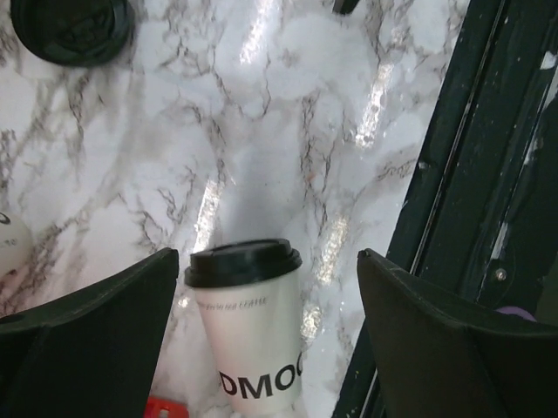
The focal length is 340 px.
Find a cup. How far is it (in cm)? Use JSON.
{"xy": [245, 282], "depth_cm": 20.5}
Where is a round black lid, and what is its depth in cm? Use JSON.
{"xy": [68, 32], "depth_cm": 28.3}
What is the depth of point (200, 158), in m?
0.31
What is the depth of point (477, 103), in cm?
31.9
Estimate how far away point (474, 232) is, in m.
0.33
